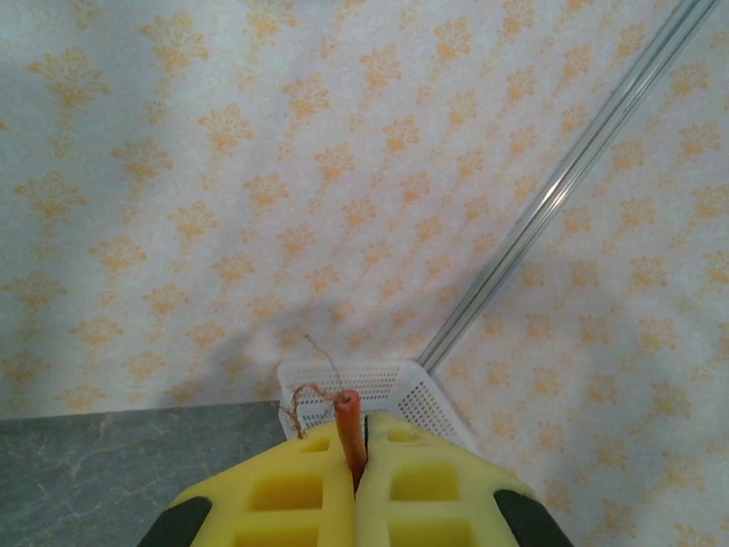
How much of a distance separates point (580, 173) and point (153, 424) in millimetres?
794

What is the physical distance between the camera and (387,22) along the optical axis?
1.577 feet

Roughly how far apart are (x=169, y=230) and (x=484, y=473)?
0.526 m

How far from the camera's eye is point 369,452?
0.074m

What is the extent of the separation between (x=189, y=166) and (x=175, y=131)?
1.65 inches

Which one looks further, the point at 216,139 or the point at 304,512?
the point at 216,139

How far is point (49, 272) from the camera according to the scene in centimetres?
49.3

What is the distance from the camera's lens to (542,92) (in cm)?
64.0

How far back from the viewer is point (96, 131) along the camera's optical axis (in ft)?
1.397

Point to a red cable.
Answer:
(347,425)

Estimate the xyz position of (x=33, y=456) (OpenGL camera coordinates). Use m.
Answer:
(-0.416, -0.233, -0.568)

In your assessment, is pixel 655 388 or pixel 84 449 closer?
pixel 84 449

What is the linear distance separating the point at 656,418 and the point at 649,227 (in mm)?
280

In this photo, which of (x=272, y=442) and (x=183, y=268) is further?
(x=272, y=442)

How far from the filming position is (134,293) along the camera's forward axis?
22.05 inches

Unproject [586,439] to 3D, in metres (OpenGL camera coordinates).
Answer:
(0.364, -0.264, -0.712)

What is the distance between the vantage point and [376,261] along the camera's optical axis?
72.1 cm

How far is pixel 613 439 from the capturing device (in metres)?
0.680
